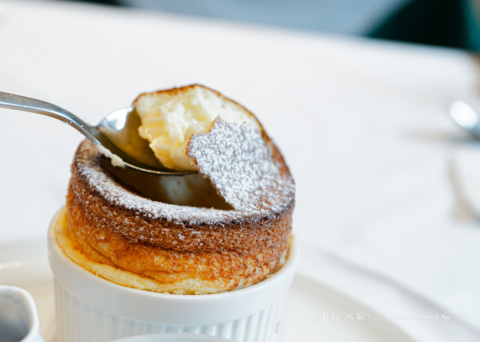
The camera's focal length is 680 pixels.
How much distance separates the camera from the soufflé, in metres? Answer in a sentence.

That's 0.237 metres.

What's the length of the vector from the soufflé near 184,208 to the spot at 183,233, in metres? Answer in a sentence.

It's about 0.011 metres.

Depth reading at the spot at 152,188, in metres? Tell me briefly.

Looks like 0.256 metres.

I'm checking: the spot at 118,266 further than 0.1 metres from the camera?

Yes.

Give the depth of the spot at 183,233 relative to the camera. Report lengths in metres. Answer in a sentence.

It's roughly 0.229 metres from the lens.

